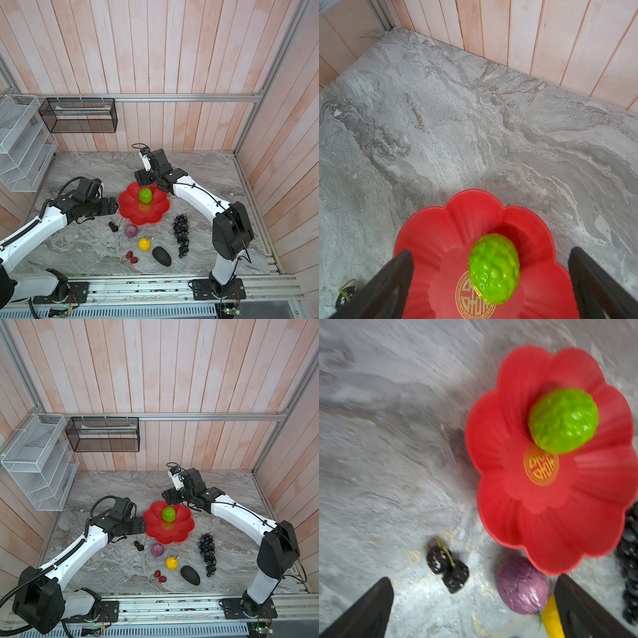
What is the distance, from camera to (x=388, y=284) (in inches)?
2.80

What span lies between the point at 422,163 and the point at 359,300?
0.301 m

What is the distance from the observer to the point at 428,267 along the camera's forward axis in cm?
27.1

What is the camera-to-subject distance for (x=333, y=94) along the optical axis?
47.2 centimetres

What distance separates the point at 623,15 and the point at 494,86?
0.243 m

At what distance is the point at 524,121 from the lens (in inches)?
14.06

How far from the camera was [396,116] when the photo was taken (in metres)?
0.412

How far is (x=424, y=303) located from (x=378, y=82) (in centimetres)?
46.3

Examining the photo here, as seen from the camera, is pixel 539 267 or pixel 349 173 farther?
pixel 349 173

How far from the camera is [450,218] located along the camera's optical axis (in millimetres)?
272

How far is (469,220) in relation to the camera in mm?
279

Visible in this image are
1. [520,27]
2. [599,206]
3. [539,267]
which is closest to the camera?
[539,267]

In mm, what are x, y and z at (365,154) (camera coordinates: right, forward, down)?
(-230, 382, -10)

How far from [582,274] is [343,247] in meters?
0.369

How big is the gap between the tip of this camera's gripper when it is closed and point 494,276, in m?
0.128

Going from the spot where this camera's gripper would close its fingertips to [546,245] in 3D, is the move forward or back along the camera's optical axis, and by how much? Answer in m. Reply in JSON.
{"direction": "forward", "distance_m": 0.133}

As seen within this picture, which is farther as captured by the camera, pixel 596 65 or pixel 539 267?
pixel 596 65

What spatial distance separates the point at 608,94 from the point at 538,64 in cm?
16.2

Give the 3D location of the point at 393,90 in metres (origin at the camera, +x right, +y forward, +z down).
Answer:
(-0.205, 0.445, -0.157)

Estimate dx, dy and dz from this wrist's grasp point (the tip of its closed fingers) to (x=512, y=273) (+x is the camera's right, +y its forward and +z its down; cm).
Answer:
(3.5, 10.7, 7.3)

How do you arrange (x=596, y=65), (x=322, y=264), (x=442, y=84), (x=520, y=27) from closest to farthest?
(x=322, y=264) → (x=596, y=65) → (x=520, y=27) → (x=442, y=84)

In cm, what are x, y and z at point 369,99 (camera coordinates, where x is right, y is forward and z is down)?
(-26.1, 44.5, -13.6)

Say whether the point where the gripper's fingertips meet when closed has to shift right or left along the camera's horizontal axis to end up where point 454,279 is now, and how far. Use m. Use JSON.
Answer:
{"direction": "left", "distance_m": 0.038}

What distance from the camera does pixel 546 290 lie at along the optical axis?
0.751 ft

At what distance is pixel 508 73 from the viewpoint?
415 millimetres

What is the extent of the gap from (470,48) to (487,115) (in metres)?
0.229

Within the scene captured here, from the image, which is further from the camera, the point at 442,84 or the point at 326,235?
the point at 442,84
